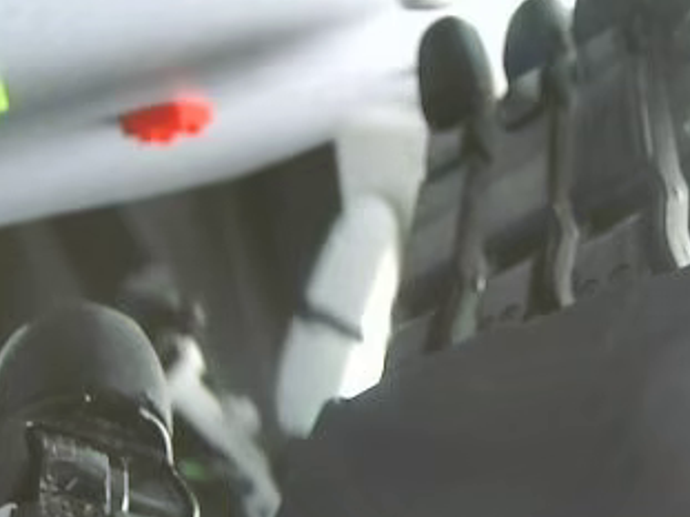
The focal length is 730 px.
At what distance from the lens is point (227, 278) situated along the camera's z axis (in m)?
0.873

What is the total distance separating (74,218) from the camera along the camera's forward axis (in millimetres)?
782

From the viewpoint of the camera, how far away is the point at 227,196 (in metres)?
0.889

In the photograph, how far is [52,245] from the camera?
765mm

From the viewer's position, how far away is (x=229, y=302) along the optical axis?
870mm

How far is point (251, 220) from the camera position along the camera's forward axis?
2.963 feet

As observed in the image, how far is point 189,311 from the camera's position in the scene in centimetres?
84.2

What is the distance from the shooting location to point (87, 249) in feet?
2.577
